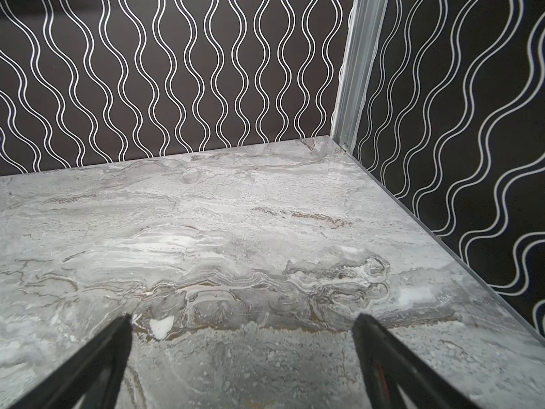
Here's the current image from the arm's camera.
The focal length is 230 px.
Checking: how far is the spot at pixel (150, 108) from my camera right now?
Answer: 40.0 centimetres.
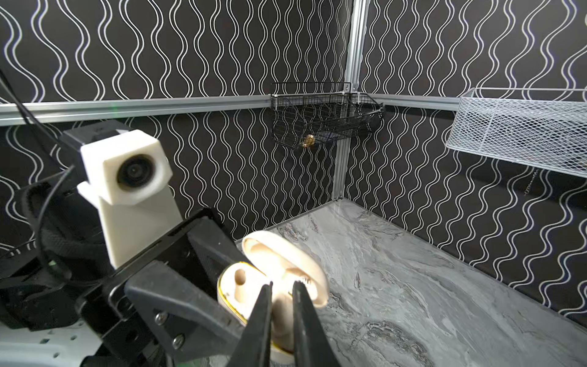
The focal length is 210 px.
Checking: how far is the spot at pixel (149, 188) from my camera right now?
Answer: 12.1 centimetres.
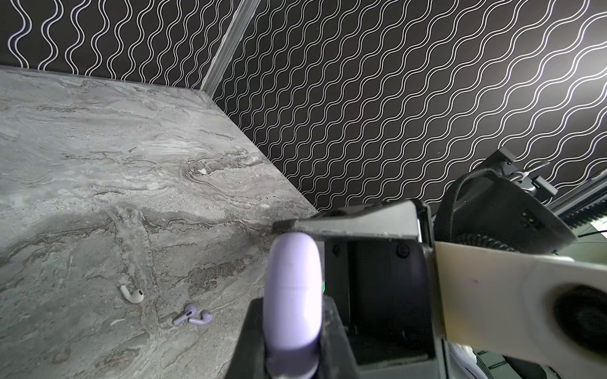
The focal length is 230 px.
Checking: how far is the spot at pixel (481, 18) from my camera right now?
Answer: 55.6 centimetres.
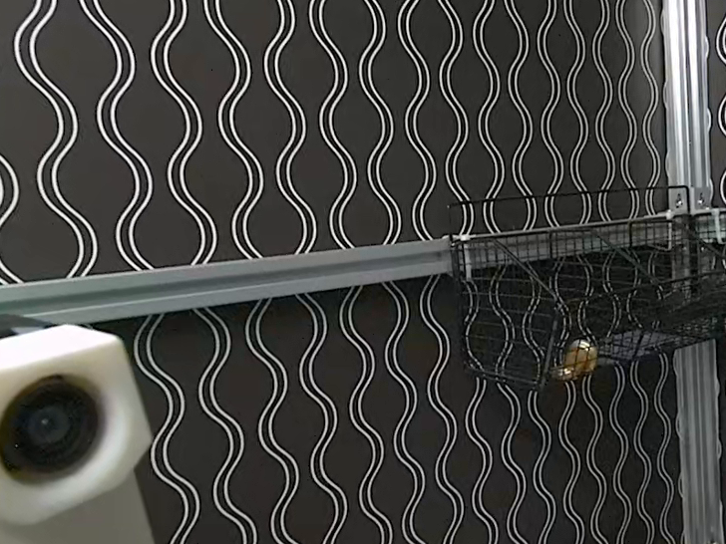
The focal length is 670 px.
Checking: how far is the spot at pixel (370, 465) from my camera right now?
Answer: 63.4 centimetres.
